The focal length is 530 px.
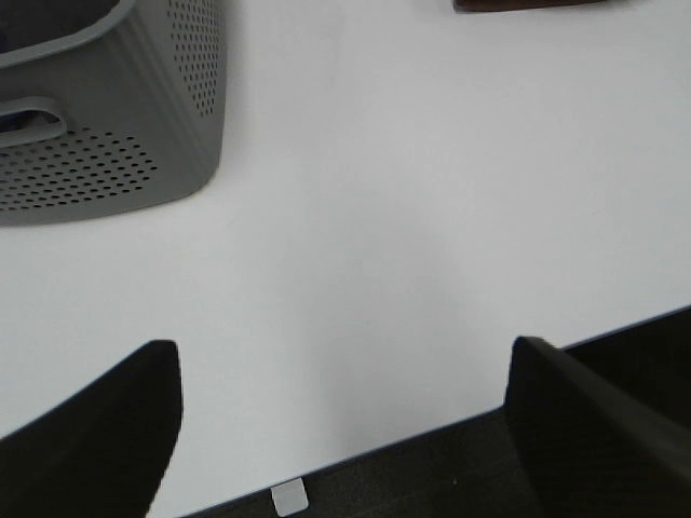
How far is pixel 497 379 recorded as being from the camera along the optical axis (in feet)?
1.250

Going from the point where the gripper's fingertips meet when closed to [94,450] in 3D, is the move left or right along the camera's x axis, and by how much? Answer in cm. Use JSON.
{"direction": "left", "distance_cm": 3.8}

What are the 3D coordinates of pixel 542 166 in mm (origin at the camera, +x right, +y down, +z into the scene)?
(169, -58, 454)

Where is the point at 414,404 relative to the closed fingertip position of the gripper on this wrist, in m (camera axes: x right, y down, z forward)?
(0.050, 0.088, 0.257)

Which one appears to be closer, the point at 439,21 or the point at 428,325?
the point at 428,325

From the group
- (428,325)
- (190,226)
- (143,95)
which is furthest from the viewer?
(190,226)

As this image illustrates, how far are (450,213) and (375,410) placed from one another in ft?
0.558

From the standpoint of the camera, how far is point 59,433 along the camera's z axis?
79 mm

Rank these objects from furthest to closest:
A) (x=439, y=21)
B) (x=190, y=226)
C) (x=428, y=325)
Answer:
(x=439, y=21) > (x=190, y=226) > (x=428, y=325)

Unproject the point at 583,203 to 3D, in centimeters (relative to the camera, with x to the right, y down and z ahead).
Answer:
(19.5, -2.6, 43.5)

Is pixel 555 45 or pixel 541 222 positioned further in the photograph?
pixel 555 45

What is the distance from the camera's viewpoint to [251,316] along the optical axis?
0.417 metres

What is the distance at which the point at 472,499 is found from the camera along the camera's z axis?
1020 mm

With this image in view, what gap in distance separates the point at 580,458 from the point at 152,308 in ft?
1.274

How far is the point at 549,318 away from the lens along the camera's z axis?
397mm

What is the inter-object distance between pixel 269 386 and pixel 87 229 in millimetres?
216

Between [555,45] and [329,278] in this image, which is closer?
[329,278]

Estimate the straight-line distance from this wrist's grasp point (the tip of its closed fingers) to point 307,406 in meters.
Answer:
0.280

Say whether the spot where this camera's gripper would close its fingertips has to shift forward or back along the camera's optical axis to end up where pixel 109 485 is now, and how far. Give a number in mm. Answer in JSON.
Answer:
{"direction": "back", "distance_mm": 34}

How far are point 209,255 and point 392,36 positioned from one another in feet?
0.924

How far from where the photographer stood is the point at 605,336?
0.401 m

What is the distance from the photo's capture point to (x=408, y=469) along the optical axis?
3.458 ft

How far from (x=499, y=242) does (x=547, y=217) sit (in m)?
0.046

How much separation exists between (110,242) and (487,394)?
32.8 centimetres

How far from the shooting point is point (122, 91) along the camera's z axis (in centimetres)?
33.8

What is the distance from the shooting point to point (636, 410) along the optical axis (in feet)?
0.285

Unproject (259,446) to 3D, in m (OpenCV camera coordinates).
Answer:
(-0.059, 0.147, 0.375)
